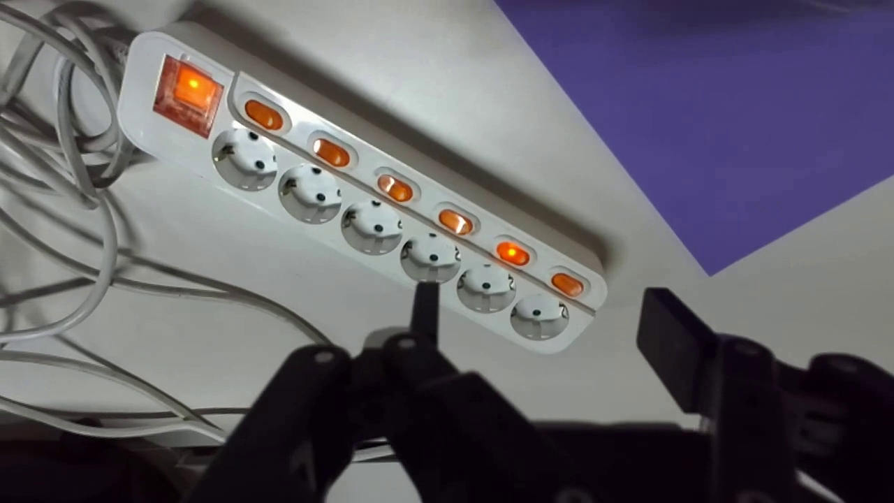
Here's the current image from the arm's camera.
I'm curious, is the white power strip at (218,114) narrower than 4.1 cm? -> no
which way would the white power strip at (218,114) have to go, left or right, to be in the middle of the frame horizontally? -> right
